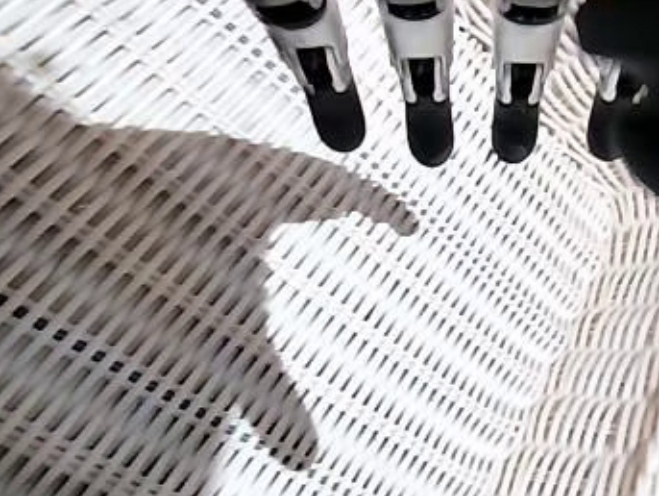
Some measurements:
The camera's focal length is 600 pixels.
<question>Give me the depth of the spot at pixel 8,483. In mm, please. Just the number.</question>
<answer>159</answer>
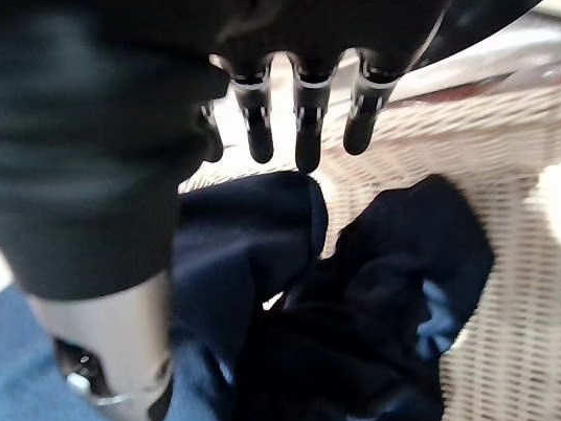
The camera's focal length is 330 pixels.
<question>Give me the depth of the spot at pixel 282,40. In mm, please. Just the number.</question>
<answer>70</answer>
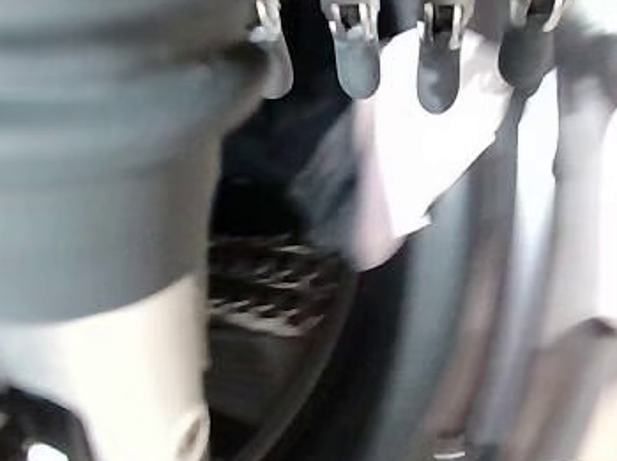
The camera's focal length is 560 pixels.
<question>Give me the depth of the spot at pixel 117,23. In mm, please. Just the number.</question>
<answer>55</answer>
